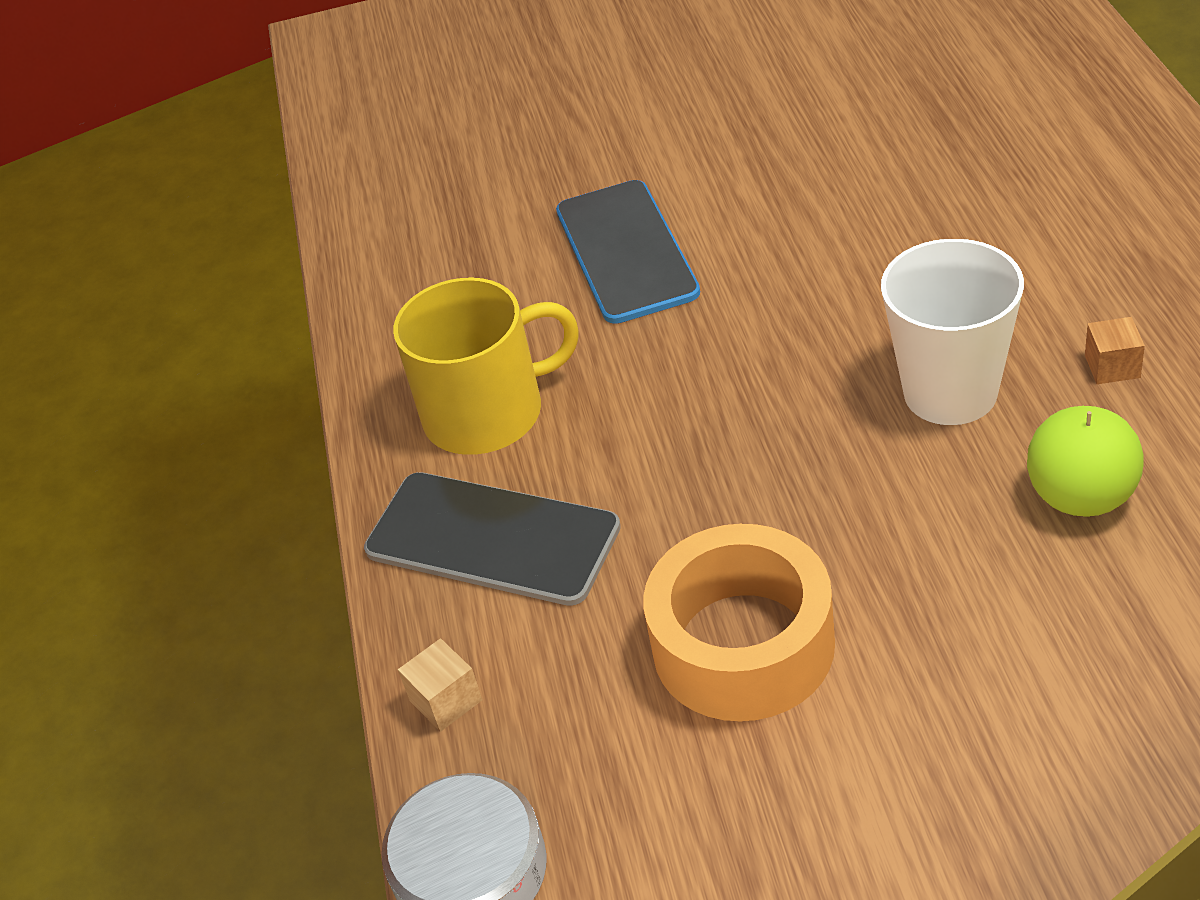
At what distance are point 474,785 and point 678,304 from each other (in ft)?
1.428

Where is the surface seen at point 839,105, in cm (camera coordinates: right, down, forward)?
(19.5, -28.1, 134.1)

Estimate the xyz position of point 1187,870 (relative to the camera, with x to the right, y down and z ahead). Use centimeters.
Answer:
(28.1, 20.1, 78.6)

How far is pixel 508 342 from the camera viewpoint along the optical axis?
1.073 m

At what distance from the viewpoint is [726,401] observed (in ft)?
3.680

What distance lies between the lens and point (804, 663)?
3.021 feet

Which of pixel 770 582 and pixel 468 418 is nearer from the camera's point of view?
pixel 770 582

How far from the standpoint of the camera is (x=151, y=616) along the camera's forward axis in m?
2.308

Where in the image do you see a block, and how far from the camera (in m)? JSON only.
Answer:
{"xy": [1114, 350], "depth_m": 1.062}

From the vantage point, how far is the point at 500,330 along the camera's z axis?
1142 millimetres

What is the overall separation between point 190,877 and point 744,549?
1.273 meters

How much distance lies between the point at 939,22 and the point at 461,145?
0.422 metres

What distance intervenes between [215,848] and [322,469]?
0.639 meters

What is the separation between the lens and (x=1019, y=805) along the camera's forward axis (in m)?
0.877

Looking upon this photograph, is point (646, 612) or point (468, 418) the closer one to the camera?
point (646, 612)

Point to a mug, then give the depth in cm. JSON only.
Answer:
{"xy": [484, 382], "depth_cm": 107.7}

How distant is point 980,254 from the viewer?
1054mm

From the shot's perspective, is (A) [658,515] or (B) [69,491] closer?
(A) [658,515]

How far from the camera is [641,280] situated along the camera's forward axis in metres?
1.210
